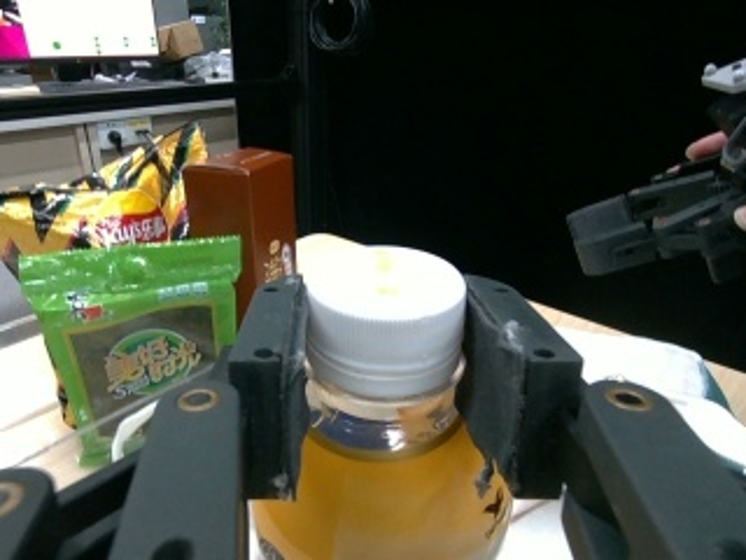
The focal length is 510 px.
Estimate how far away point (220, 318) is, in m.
0.314
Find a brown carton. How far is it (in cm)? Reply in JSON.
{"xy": [238, 185], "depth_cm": 30.2}
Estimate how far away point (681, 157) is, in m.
0.922
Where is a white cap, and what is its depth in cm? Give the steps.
Location: (385, 292)
Opposite edges: (308, 322), (462, 322)
Apparent span = 462 − 308 = 154 px
Actual span ≈ 2.7 cm
Distance = focal length × actual span ÷ apparent span = 510 × 2.7 ÷ 154 = 8.9 cm
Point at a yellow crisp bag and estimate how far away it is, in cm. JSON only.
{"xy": [120, 206], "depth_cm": 31.6}
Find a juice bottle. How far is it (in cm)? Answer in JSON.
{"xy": [404, 495], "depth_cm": 8.4}
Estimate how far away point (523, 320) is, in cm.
8.4
